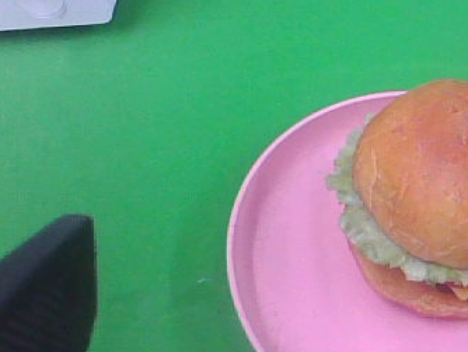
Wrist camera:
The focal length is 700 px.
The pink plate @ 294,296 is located 10.7in from the end effector's fingertips.
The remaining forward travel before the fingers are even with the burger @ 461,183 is 6.8in.
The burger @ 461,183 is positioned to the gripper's right.
